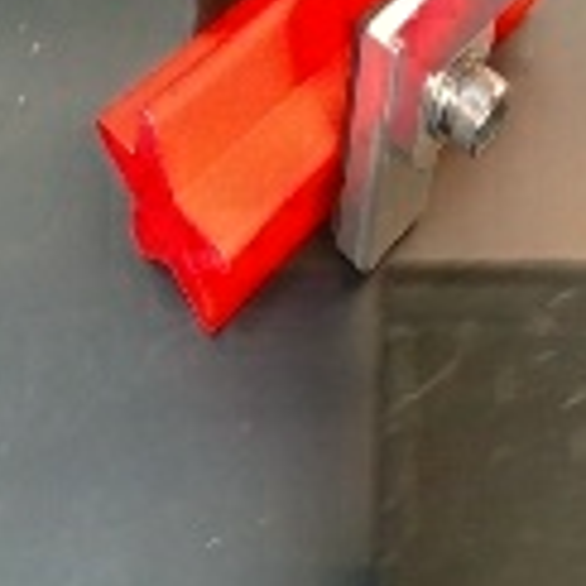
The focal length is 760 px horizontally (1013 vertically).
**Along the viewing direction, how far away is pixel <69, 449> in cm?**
12.7

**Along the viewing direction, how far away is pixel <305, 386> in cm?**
13.3

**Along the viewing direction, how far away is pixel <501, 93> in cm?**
11.8

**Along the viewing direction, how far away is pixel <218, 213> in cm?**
12.9

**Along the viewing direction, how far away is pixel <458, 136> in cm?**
12.1

